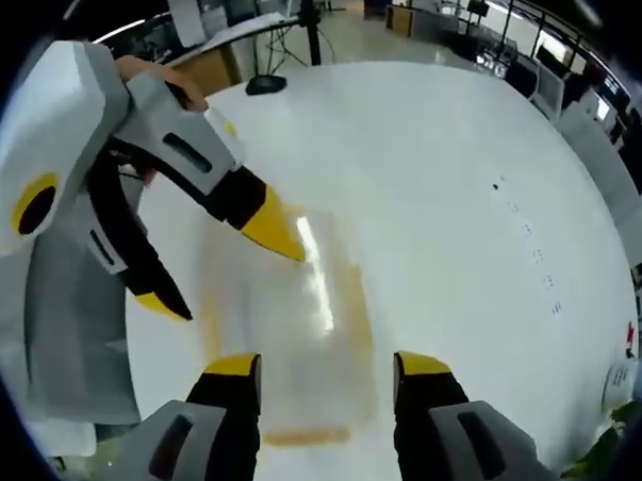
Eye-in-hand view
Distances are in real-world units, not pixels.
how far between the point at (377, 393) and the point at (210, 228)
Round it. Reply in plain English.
27 centimetres
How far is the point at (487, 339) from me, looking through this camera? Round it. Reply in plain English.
The point at (487, 339) sits about 18 centimetres away.
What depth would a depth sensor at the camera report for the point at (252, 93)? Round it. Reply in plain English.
42 centimetres, roughly.
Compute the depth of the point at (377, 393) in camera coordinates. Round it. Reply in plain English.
The point at (377, 393) sits about 17 centimetres away.
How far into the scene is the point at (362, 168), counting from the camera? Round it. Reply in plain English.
Maybe 29 centimetres.
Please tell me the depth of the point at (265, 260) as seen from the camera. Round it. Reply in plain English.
It's 24 centimetres away.
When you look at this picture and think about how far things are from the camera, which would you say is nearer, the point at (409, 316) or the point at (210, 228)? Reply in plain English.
Pretty sure it's the point at (409, 316).
